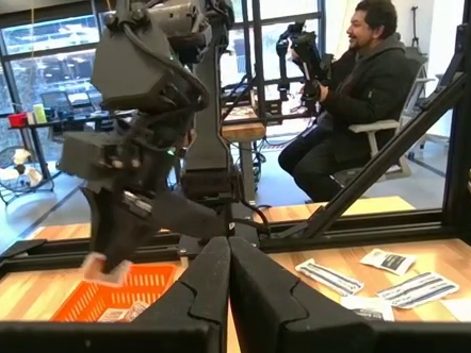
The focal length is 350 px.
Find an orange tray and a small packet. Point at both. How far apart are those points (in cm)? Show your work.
Orange tray: at (148, 281), depth ≈ 45.5 cm
Small packet: at (383, 259), depth ≈ 49.3 cm
Difference in the image plane ≈ 33.2 cm
Depth difference = 49.3 - 45.5 = 3.8 cm
Total distance = sqrt(difference in the image plane^2 + depth difference^2) = sqrt(33.2^2 + 3.8^2) = 33.4 cm
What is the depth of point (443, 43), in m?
3.583
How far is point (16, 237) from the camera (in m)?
2.876
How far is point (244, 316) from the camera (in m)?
0.084
